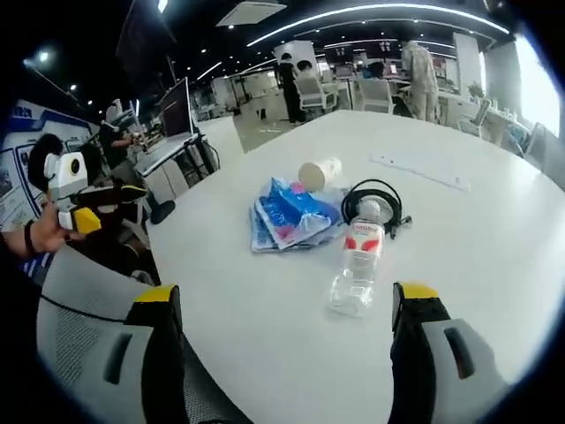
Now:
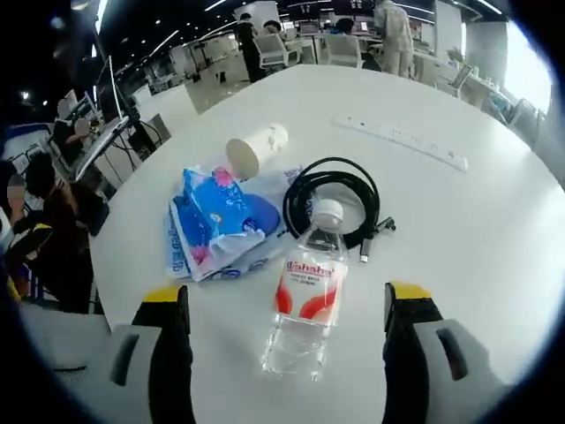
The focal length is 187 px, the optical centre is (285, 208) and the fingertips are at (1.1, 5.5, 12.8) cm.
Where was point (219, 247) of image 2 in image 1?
[304, 224]
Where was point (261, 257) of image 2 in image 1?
[327, 236]
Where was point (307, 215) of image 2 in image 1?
[357, 212]
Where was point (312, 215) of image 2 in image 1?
[360, 210]
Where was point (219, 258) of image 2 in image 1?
[301, 232]
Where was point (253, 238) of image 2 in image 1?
[324, 222]
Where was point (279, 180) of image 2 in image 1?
[337, 194]
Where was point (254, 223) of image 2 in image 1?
[324, 214]
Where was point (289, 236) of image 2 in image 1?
[345, 225]
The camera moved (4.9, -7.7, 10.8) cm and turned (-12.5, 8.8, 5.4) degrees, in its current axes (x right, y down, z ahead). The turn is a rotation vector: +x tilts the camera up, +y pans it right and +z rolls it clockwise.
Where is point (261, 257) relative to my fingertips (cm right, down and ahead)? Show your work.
Same point in image 1: (327, 236)
Lens distortion: small
Without the rotation = (327, 236) rotated by (12.5, -8.8, -5.4) degrees = (298, 192)
Parallax in y = 192 - 257 = -65 px
Pixels from centre = 192 - 208 = -16 px
Depth = (focal length · move down - pixels from centre · move ahead) / parallax = (187 · (-7.7) - (-16) · 10.8) / (-65) = (-1439.9 - (-172.8)) / (-65) = -1267.1 / (-65) = 19.5 cm
Right of the camera ≈ -2.5 cm
Down from the camera ≈ 5.3 cm
Offset = (right, down, depth) - fingertips = (-2.5, 5.3, 19.5) - (1.1, 5.5, 12.8) = (-3.6, -0.2, 6.7) cm
Between the fingers? no
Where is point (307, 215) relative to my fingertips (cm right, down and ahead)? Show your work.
Same point in image 1: (357, 212)
Lens distortion: small
Without the rotation = (357, 212) rotated by (12.5, -8.8, -5.4) degrees = (325, 166)
Parallax in y = 166 - 215 = -49 px
Pixels from centre = 166 - 208 = -42 px
Depth = (focal length · move down - pixels from centre · move ahead) / parallax = (187 · (-7.7) - (-42) · 10.8) / (-49) = (-1439.9 - (-453.6)) / (-49) = -986.3 / (-49) = 20.1 cm
Right of the camera = (x - centre x) · depth / focal length = (307 - 285) · 20.1 / 187 = 2.4 cm
Down from the camera = (y - centre y) · depth / focal length = (215 - 208) · 20.1 / 187 = 0.8 cm
Offset = (right, down, depth) - fingertips = (2.4, 0.8, 20.1) - (1.1, 5.5, 12.8) = (1.3, -4.7, 7.3) cm
Between the fingers? no
